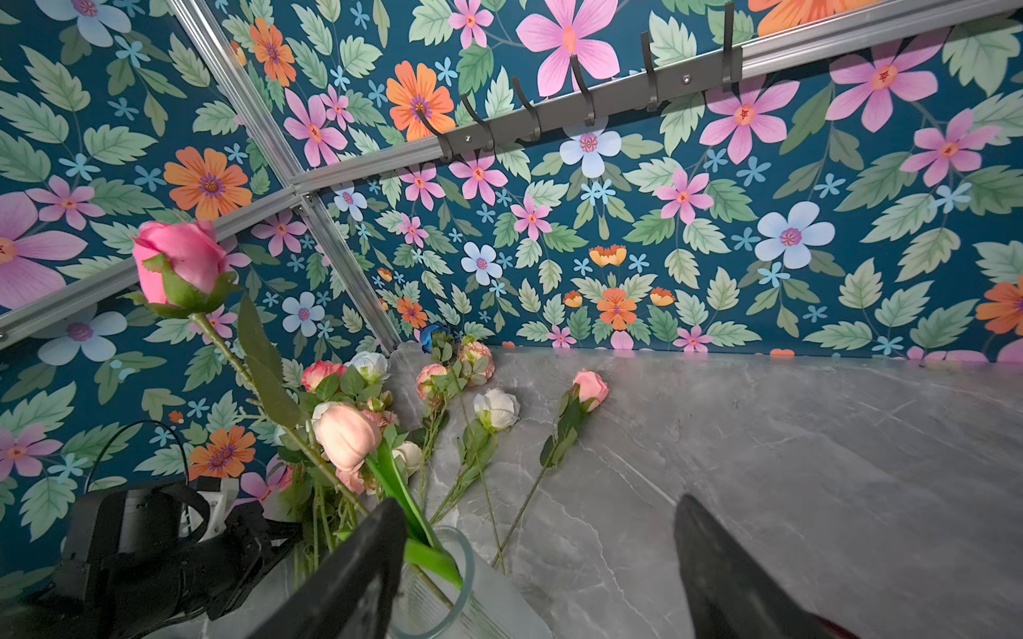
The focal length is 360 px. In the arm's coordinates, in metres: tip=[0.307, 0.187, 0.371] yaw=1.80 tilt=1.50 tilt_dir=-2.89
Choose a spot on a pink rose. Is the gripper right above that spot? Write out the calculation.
Pink rose: at (346, 435)
Going straight down, the gripper lands: below the image
Offset right in the image ~ -0.144 m
Offset up in the image ~ 0.106 m
Image right, in the arm's axes = (cos(yaw), sin(yaw)) = (cos(1.80), sin(1.80)) = (-0.227, 0.974)
Image up, in the arm's axes = (-sin(yaw), cos(yaw)) = (-0.974, -0.227)
Move = offset right * image right + offset up * image up = -0.144 * (-0.227, 0.974) + 0.106 * (-0.974, -0.227) = (-0.071, -0.164) m
New position = tip + move = (0.307, 0.187) + (-0.071, -0.164) = (0.236, 0.023) m
Distance to move = sqrt((-0.071)**2 + (-0.164)**2) = 0.179 m
Lined up (within 0.02 m)? 0.179 >= 0.02, so no
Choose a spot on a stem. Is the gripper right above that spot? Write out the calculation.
Stem: at (545, 467)
Going straight down, the gripper lands: below the image
Offset right in the image ~ -0.081 m
Offset up in the image ~ 0.275 m
Image right, in the arm's axes = (cos(yaw), sin(yaw)) = (cos(1.80), sin(1.80)) = (-0.227, 0.974)
Image up, in the arm's axes = (-sin(yaw), cos(yaw)) = (-0.974, -0.227)
Move = offset right * image right + offset up * image up = -0.081 * (-0.227, 0.974) + 0.275 * (-0.974, -0.227) = (-0.249, -0.141) m
New position = tip + move = (0.307, 0.187) + (-0.249, -0.141) = (0.058, 0.046) m
Distance to move = sqrt((-0.249)**2 + (-0.141)**2) = 0.286 m
Lined up (within 0.02 m)? 0.286 >= 0.02, so no
